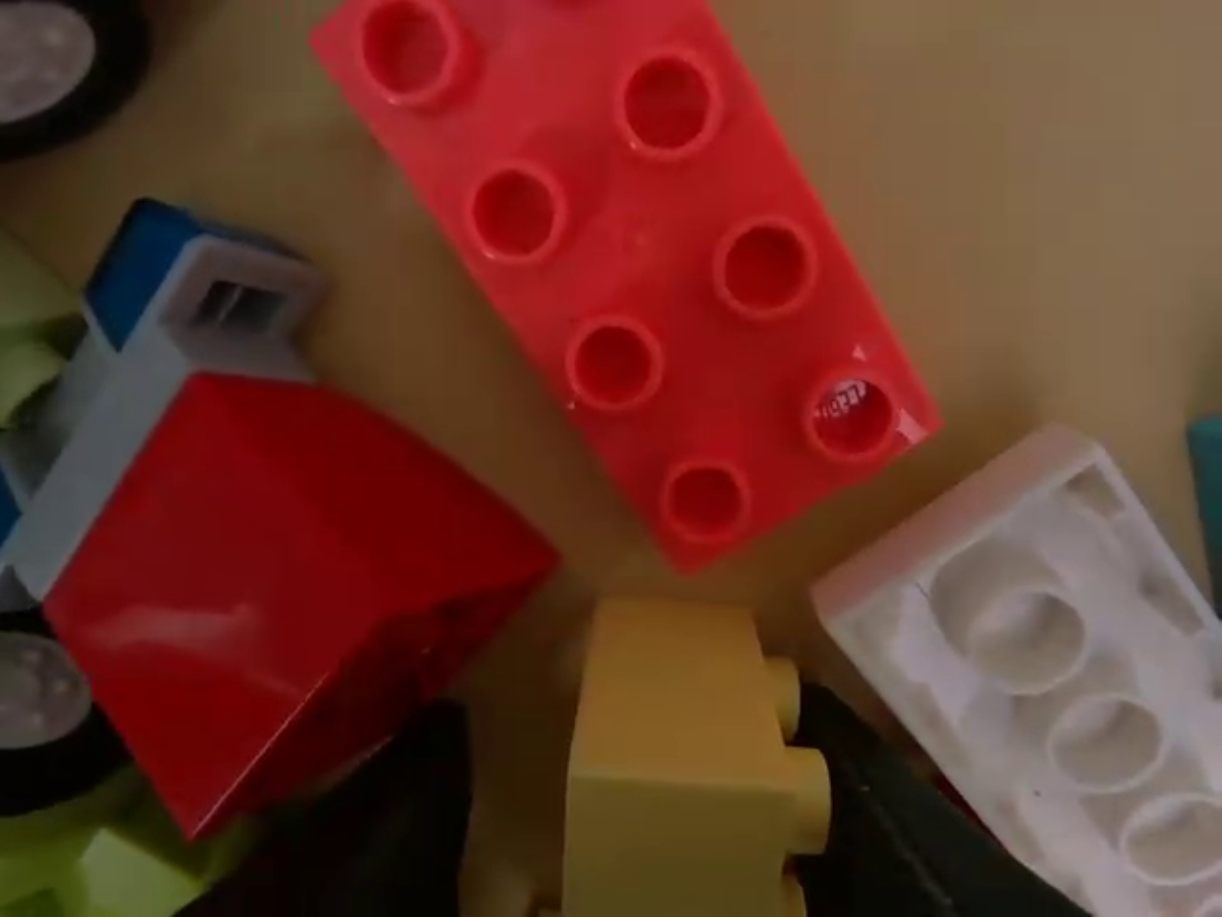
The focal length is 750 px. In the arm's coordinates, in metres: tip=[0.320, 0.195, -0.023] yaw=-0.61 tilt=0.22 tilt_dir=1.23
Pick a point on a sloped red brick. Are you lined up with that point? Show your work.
Sloped red brick: at (289, 575)
Spot straight below the gripper: (631, 736)
Offset right in the image ≈ -0.026 m
Offset up in the image ≈ 0.033 m
Image right, in the arm's axes = (cos(yaw), sin(yaw)) = (cos(-0.61), sin(-0.61)) = (0.820, -0.573)
Image up, in the arm's axes = (-sin(yaw), cos(yaw)) = (0.573, 0.820)
Move = offset right × image right + offset up × image up = -0.026 × (0.820, -0.573) + 0.033 × (0.573, 0.820) = (-0.002, 0.042) m
Target = tip + move = (0.320, 0.195) + (-0.002, 0.042) = (0.318, 0.237) m
Distance to move = √((-0.002)² + 0.042²) = 0.042 m
Lined up (within 0.02 m)? 0.042 ≥ 0.02, so no
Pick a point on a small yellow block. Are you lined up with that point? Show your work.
Small yellow block: at (678, 767)
Spot straight below the gripper: (631, 736)
Offset right in the image ≈ 0.006 m
Offset up in the image ≈ 0.016 m (measured in the arm's xy plane; from this camera angle, the point appears below the landing spot)
Image right, in the arm's axes = (cos(yaw), sin(yaw)) = (cos(-0.61), sin(-0.61)) = (0.820, -0.573)
Image up, in the arm's axes = (-sin(yaw), cos(yaw)) = (0.573, 0.820)
Move = offset right × image right + offset up × image up = 0.006 × (0.820, -0.573) + 0.016 × (0.573, 0.820) = (0.014, 0.010) m
Target = tip + move = (0.320, 0.195) + (0.014, 0.010) = (0.334, 0.205) m
Distance to move = √(0.014² + 0.010²) = 0.017 m
Lined up (within 0.02 m)? 0.017 < 0.02, so yes
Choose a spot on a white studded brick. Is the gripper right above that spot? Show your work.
White studded brick: at (1079, 690)
Spot straight below the gripper: (631, 736)
Offset right in the image ≈ 0.049 m
Offset up in the image ≈ 0.014 m
Image right, in the arm's axes = (cos(yaw), sin(yaw)) = (cos(-0.61), sin(-0.61)) = (0.820, -0.573)
Image up, in the arm's axes = (-sin(yaw), cos(yaw)) = (0.573, 0.820)
Move = offset right × image right + offset up × image up = 0.049 × (0.820, -0.573) + 0.014 × (0.573, 0.820) = (0.048, -0.017) m
Target = tip + move = (0.320, 0.195) + (0.048, -0.017) = (0.368, 0.178) m
Distance to move = √(0.048² + (-0.017)²) = 0.051 m
Lined up (within 0.02 m)? 0.051 ≥ 0.02, so no
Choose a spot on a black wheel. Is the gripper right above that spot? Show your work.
Black wheel: at (48, 709)
Spot straight below the gripper: (631, 736)
Offset right in the image ≈ -0.056 m
Offset up in the image ≈ 0.016 m
Image right, in the arm's axes = (cos(yaw), sin(yaw)) = (cos(-0.61), sin(-0.61)) = (0.820, -0.573)
Image up, in the arm's axes = (-sin(yaw), cos(yaw)) = (0.573, 0.820)
Move = offset right × image right + offset up × image up = -0.056 × (0.820, -0.573) + 0.016 × (0.573, 0.820) = (-0.037, 0.045) m
Target = tip + move = (0.320, 0.195) + (-0.037, 0.045) = (0.283, 0.240) m
Distance to move = √((-0.037)² + 0.045²) = 0.058 m
Lined up (within 0.02 m)? 0.058 ≥ 0.02, so no
